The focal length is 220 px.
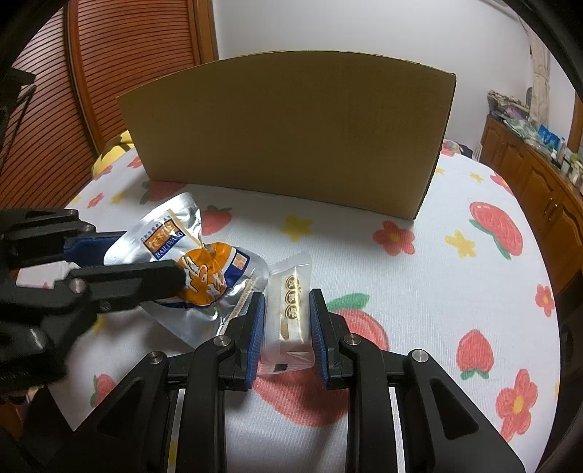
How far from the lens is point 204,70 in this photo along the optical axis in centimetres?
12.1

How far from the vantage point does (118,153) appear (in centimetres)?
49.3

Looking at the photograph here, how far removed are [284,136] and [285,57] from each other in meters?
0.060

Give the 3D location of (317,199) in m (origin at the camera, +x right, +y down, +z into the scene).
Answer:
(0.028, -0.036, 0.188)

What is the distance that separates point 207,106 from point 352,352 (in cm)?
18.5

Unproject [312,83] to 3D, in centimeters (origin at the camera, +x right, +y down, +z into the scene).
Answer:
(1.7, -9.7, 11.3)

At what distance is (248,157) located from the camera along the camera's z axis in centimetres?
17.7

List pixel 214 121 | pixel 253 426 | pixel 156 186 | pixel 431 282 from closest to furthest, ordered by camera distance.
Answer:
pixel 253 426
pixel 431 282
pixel 214 121
pixel 156 186

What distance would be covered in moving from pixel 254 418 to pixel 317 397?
3.4 centimetres

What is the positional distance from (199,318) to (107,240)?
0.197ft

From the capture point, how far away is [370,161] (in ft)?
0.466

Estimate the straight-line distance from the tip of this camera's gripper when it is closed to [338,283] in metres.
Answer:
0.035

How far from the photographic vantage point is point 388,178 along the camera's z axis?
147 millimetres

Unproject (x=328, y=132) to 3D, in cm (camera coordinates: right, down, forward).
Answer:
(3.0, -7.3, 13.7)

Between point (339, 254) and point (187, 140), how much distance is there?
6.62 inches

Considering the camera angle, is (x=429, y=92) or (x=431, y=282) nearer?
(x=429, y=92)

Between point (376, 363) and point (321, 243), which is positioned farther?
point (321, 243)

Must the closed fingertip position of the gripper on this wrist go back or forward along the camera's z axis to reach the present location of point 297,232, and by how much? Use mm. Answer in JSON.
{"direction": "forward", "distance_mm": 39}

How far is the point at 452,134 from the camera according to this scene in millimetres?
1433

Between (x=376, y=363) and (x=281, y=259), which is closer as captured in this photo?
(x=376, y=363)

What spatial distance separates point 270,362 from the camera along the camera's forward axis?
95 millimetres

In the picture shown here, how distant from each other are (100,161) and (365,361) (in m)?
0.769

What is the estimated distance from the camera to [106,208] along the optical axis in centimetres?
22.4

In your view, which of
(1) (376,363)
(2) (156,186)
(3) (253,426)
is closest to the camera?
(1) (376,363)

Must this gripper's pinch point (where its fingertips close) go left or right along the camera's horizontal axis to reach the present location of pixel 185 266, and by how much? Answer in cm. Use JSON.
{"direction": "left", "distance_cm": 4.6}

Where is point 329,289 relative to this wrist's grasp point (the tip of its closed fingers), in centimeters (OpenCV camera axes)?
(2.7, -0.6, 0.5)

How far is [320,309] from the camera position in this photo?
0.316 ft
